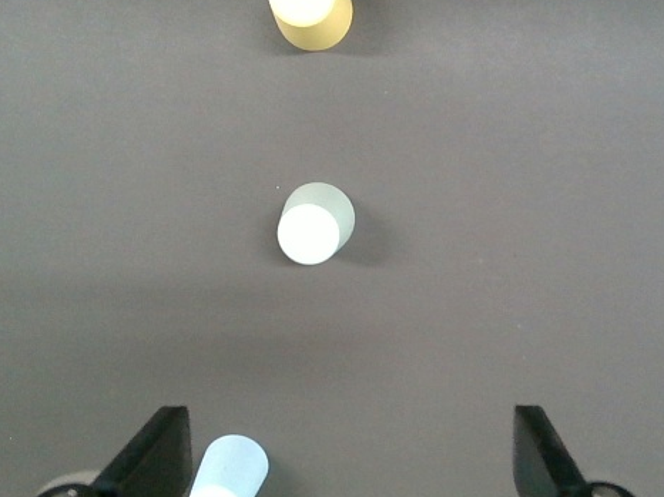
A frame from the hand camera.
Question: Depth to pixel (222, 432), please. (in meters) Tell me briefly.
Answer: Pixel (222, 432) is at a depth of 0.655 m.

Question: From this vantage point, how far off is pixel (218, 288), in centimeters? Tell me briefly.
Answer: The range from the camera to pixel (218, 288) is 61.6 cm.

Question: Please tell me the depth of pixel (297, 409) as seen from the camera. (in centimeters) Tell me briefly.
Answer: The z-distance from the camera to pixel (297, 409) is 64.0 cm.

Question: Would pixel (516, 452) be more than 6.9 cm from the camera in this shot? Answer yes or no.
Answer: yes

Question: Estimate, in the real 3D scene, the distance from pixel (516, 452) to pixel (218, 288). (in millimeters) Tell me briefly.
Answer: The estimated distance from pixel (218, 288) to pixel (516, 452) is 500 mm.

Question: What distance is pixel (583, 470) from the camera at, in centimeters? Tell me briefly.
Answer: Along the camera's viewing axis, pixel (583, 470) is 62.6 cm out.

